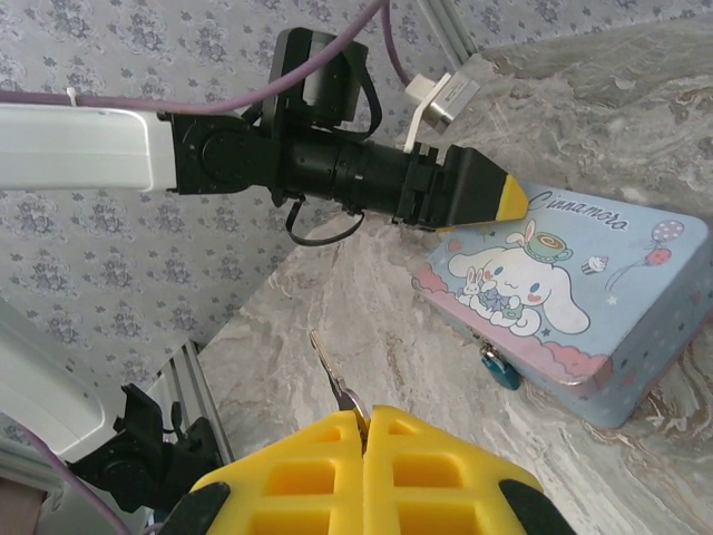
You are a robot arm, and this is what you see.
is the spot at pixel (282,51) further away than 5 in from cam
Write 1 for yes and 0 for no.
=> 1
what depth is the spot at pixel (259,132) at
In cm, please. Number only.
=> 30.1
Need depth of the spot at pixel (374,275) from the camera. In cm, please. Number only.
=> 53.8
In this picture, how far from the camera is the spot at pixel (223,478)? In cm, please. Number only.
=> 6.6
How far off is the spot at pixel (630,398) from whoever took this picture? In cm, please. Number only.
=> 26.0
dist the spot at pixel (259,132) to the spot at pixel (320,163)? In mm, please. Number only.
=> 47
